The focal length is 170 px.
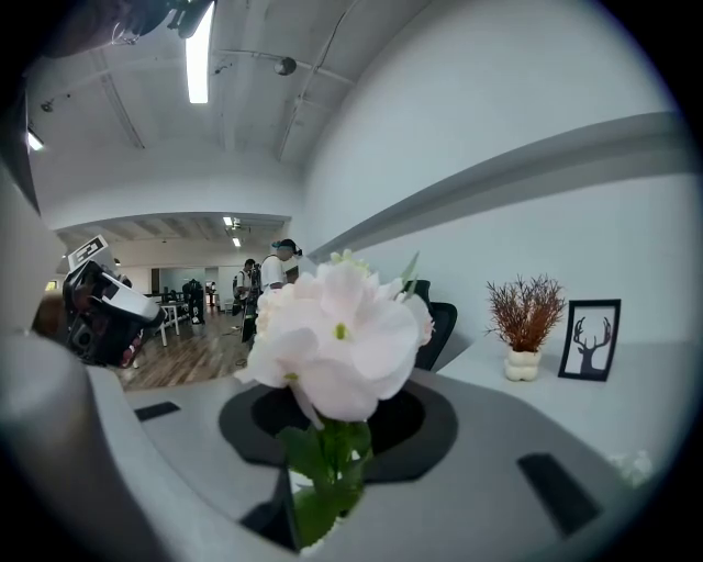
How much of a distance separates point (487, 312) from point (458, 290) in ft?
0.586

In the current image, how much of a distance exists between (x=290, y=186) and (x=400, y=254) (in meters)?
2.294

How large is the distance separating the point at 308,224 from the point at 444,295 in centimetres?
205.0

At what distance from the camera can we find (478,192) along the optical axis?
2.047ft

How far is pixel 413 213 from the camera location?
38.35 inches

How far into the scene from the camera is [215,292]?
4.322 m

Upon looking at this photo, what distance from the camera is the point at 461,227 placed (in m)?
0.724

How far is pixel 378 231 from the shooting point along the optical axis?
1294mm

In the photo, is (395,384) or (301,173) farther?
(301,173)

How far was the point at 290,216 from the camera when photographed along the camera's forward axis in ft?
8.147

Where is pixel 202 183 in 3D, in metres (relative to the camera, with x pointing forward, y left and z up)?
(1.734, 2.019, 1.354)

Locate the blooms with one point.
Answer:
(335, 335)

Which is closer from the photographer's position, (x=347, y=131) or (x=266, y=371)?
(x=266, y=371)

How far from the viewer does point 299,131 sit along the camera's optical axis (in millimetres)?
1777

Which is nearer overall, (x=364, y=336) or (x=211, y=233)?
(x=364, y=336)

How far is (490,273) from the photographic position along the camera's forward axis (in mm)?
615

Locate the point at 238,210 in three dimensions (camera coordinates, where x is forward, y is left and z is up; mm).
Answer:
(2053, 1518, 988)

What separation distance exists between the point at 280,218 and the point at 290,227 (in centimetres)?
22.0
